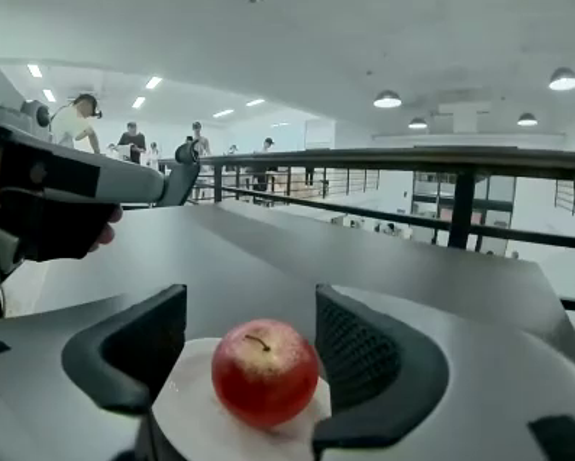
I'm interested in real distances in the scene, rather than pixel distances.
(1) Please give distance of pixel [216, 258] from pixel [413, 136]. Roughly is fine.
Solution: approximately 278 inches
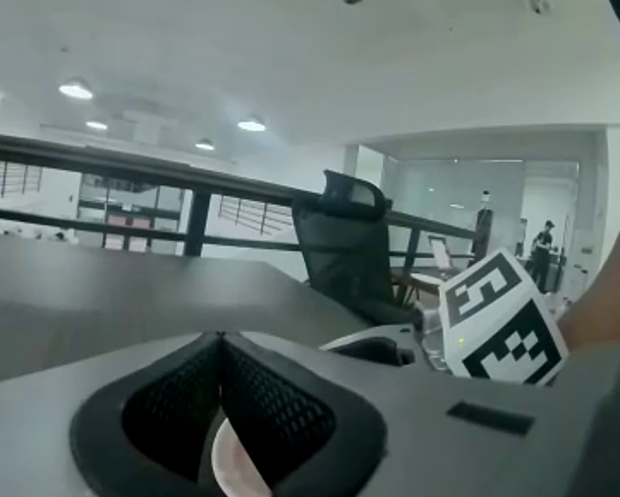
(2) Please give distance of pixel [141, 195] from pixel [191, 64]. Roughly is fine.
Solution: approximately 169 inches
